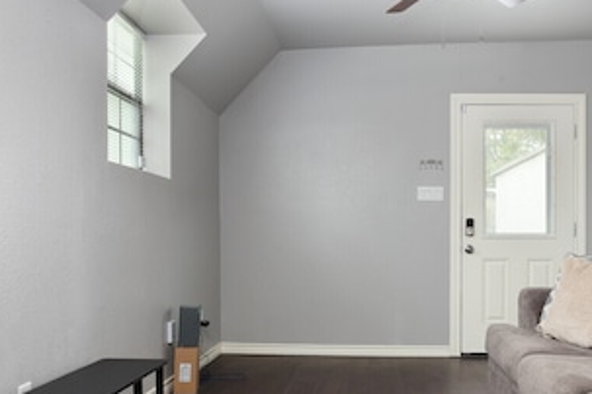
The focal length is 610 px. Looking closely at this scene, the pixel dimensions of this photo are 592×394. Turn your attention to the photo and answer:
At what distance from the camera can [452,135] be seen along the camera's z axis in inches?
200

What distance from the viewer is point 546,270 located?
491 centimetres

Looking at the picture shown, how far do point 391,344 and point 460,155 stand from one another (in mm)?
1663

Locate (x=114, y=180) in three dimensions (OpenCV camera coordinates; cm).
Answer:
(-91, -7, 315)

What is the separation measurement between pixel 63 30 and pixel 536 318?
2.71m

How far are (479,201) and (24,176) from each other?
145 inches

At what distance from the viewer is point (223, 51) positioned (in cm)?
435

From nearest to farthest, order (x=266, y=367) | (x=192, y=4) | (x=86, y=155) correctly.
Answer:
(x=86, y=155) < (x=192, y=4) < (x=266, y=367)

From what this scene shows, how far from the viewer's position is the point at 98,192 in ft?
9.72

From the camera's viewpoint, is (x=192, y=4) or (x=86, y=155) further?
(x=192, y=4)

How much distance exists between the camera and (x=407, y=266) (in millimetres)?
5013

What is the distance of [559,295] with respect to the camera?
3032 millimetres

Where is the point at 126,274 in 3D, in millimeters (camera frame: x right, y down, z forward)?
(-899, 419, 3251)

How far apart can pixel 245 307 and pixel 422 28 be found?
8.60 feet

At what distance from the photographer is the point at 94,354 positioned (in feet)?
9.28

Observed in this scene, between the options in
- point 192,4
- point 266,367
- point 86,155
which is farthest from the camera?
point 266,367

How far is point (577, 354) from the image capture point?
2.63 meters

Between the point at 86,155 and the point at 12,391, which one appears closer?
the point at 12,391

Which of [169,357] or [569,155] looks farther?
[569,155]

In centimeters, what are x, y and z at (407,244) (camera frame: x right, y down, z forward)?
(93, 41, 503)

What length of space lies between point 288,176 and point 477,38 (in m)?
1.86

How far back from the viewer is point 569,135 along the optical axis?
500 centimetres

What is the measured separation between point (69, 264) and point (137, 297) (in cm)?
80
